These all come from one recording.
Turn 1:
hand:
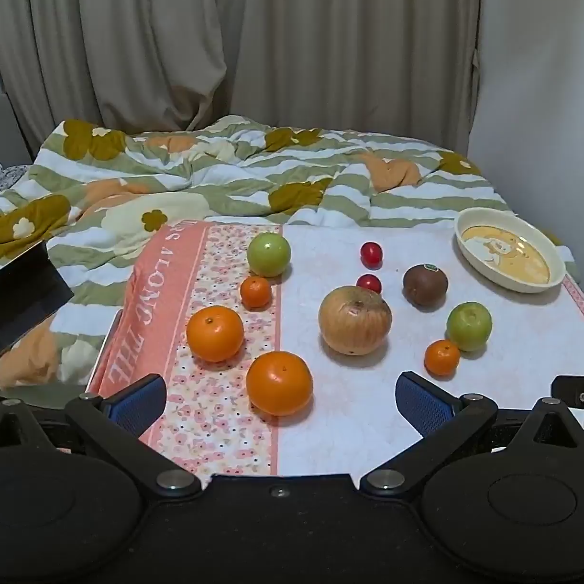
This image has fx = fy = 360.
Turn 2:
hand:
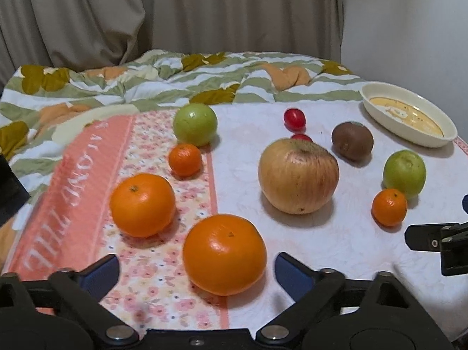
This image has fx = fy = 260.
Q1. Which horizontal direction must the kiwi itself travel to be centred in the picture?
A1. left

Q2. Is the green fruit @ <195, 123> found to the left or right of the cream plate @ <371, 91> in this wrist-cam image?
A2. left

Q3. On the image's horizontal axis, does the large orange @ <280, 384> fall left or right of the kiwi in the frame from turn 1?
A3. left

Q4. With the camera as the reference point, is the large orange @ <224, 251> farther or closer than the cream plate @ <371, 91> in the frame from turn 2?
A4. closer

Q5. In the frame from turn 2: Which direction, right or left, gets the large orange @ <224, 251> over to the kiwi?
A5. right

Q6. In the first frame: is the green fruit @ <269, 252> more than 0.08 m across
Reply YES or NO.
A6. NO

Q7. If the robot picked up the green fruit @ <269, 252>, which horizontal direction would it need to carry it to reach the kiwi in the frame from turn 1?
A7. right

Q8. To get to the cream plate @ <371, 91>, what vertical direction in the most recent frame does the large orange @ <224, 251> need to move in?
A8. up

